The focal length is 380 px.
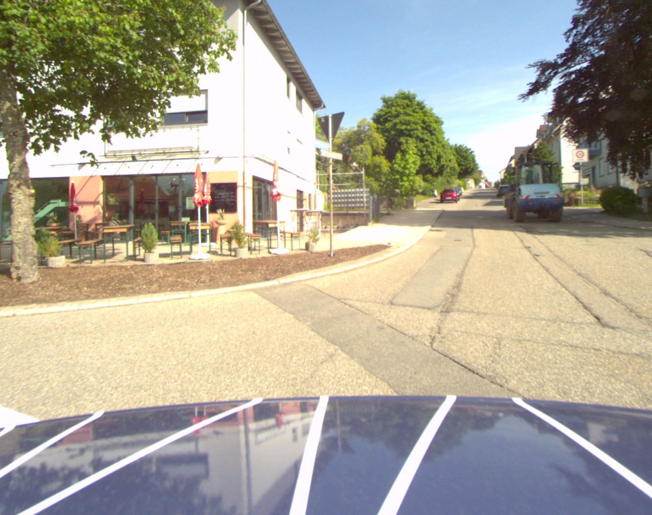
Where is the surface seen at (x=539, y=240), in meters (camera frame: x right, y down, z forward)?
(6.24, -0.54, 11.07)

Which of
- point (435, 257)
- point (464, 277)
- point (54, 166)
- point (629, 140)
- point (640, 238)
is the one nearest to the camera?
point (464, 277)

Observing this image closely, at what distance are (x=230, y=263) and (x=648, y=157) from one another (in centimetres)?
1957

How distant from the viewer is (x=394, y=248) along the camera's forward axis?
1007 centimetres

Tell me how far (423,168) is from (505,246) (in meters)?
26.2

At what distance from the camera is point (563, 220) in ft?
52.1

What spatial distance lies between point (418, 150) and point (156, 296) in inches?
1240

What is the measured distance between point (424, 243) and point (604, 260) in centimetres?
425

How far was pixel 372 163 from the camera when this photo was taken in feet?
108

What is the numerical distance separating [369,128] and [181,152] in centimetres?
2176

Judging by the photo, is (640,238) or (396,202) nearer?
(640,238)

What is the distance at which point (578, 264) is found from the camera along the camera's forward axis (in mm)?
7963

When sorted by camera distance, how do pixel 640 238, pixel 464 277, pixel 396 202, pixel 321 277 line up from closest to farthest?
pixel 464 277, pixel 321 277, pixel 640 238, pixel 396 202

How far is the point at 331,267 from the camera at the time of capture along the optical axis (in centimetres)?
861

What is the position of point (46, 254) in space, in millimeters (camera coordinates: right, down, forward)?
(-5783, -83, 7794)

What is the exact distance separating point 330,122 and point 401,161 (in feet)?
67.4

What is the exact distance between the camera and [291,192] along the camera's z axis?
19252 millimetres

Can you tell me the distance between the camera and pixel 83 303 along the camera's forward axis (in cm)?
623

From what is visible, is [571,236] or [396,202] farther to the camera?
[396,202]

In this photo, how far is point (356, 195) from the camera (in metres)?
30.1

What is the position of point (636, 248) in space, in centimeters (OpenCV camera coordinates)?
(767, -27, 939)

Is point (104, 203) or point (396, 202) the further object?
point (396, 202)

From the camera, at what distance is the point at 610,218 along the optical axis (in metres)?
15.5
